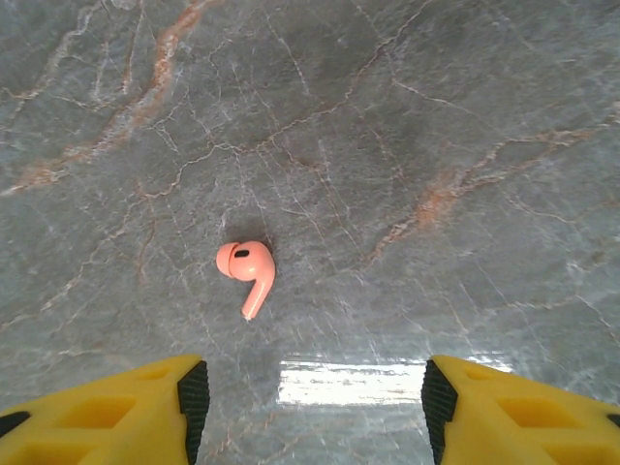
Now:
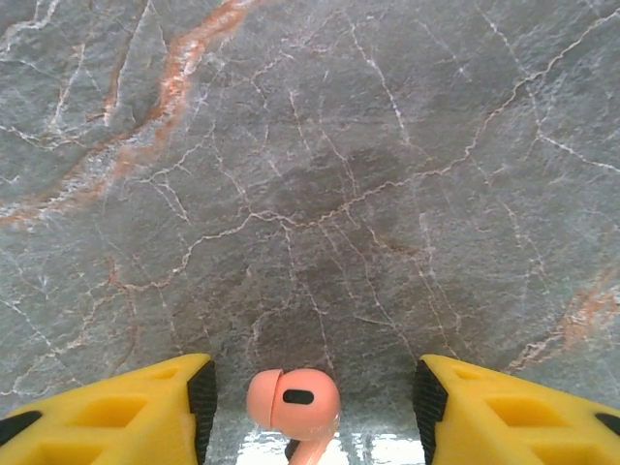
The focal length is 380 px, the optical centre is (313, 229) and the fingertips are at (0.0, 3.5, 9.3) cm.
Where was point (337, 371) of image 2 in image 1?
[274, 245]
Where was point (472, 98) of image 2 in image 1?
[348, 59]
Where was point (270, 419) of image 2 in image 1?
[228, 269]
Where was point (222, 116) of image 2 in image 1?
[192, 83]
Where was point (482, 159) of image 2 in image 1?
[357, 100]
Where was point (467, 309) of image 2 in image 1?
[353, 202]
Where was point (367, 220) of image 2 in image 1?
[285, 146]
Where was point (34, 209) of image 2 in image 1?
[90, 149]
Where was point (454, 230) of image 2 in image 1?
[341, 150]
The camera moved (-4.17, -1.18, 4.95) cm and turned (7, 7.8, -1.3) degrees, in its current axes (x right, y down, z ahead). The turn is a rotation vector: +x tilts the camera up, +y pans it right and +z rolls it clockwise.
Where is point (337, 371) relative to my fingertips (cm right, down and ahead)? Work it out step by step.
In image 1: (274, 245)
Lens distortion: small
Without the rotation = (274, 245) rotated by (-7, -7.8, 1.3) degrees = (219, 291)
Shift in x = 219 - 337 = -118 px
Pixels from centre = 219 - 313 = -94 px
Depth = (focal length * move right - pixels from centre * move ahead) / shift = (380 * (-4.17) - (-94) * 4.95) / (-118) = (-1584.6 - (-465.3)) / (-118) = -1119.3 / (-118) = 9.5 cm
Right of the camera = (x - centre x) * depth / focal length = (337 - 313) * 9.5 / 380 = 0.6 cm
Down from the camera = (y - centre y) * depth / focal length = (371 - 229) * 9.5 / 380 = 3.5 cm
Offset = (right, down, depth) - fingertips = (0.6, 3.5, 9.5) - (0.0, 3.5, 9.3) = (0.6, 0.0, 0.2) cm
Between the fingers? yes
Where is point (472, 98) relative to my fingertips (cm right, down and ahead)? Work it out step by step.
In image 1: (348, 59)
Lens distortion: small
Without the rotation = (348, 59) rotated by (-7, -7.8, 1.3) degrees = (299, 113)
Shift in x = 299 - 472 = -173 px
Pixels from centre = 299 - 313 = -14 px
Depth = (focal length * move right - pixels from centre * move ahead) / shift = (380 * (-4.17) - (-14) * 4.95) / (-173) = (-1584.6 - (-69.3)) / (-173) = -1515.3 / (-173) = 8.8 cm
Right of the camera = (x - centre x) * depth / focal length = (472 - 313) * 8.8 / 380 = 3.7 cm
Down from the camera = (y - centre y) * depth / focal length = (98 - 229) * 8.8 / 380 = -3.0 cm
Offset = (right, down, depth) - fingertips = (3.7, -3.0, 8.8) - (0.0, 3.5, 9.3) = (3.7, -6.5, -0.5) cm
Between the fingers? no
